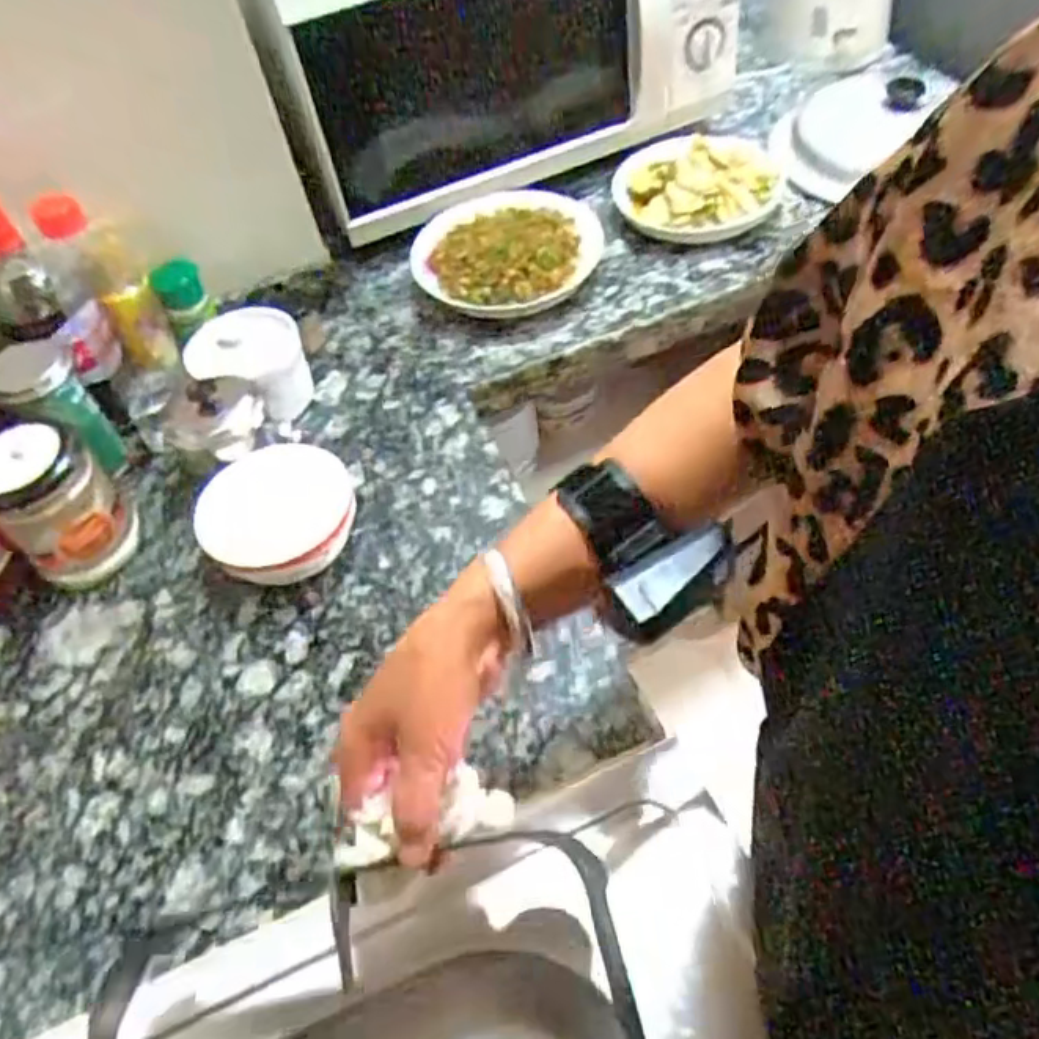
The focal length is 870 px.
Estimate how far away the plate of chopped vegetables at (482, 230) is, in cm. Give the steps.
Edge pixels: (409, 252), (604, 252)
Actual span ≈ 20.3 cm
Apparent span = 604 - 409 = 195 px
Depth = focal length * actual span / apparent span = 870 * 20.3 / 195 = 90.6 cm
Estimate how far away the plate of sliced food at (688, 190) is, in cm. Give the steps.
Edge pixels: (617, 208), (780, 167)
Actual span ≈ 18.4 cm
Apparent span = sqrt((780 - 617)^2 + (208 - 167)^2) = 168 px
Depth = focal length * actual span / apparent span = 870 * 18.4 / 168 = 95.3 cm
